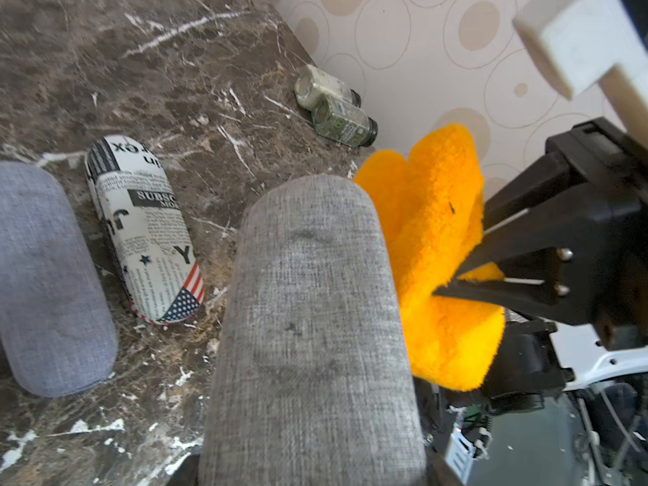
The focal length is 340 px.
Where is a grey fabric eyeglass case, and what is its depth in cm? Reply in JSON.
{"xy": [36, 268], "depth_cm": 21.9}
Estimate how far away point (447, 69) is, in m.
0.562
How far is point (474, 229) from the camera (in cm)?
16.1
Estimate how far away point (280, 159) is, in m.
0.454
